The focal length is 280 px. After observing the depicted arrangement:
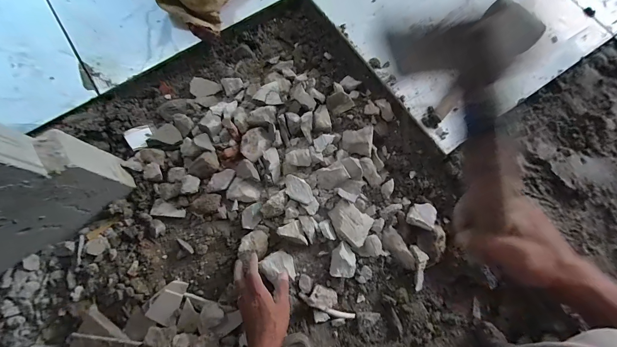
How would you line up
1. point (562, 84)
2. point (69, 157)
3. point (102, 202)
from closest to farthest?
point (69, 157), point (102, 202), point (562, 84)

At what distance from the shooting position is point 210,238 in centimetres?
55.9

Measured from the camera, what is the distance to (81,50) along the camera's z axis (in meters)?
0.618

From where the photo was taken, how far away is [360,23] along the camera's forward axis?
0.642 m

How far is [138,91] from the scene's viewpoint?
622 millimetres

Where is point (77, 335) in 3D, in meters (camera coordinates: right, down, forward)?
(-0.428, 0.299, 0.525)

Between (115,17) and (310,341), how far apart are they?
0.792 meters

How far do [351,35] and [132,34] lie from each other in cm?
48.5

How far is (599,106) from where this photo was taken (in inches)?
23.55

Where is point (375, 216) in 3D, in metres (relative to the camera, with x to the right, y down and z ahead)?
(0.135, 0.087, 0.575)

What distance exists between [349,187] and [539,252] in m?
0.342

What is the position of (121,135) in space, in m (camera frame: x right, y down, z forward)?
(-0.401, -0.083, 0.610)

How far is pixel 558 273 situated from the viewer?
0.831 feet

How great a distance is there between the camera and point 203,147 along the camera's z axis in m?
0.590

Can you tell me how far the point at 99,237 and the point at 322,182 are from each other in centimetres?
45.7

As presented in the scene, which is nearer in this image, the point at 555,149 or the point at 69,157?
the point at 69,157

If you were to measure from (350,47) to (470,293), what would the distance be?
56.5 cm

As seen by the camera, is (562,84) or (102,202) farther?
(562,84)

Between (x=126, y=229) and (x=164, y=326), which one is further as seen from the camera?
(x=126, y=229)

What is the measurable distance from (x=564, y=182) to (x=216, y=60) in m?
0.758

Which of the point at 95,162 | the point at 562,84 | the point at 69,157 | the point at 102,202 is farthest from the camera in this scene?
the point at 562,84

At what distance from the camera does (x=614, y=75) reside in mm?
621

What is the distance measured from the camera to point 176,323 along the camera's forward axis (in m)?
0.520
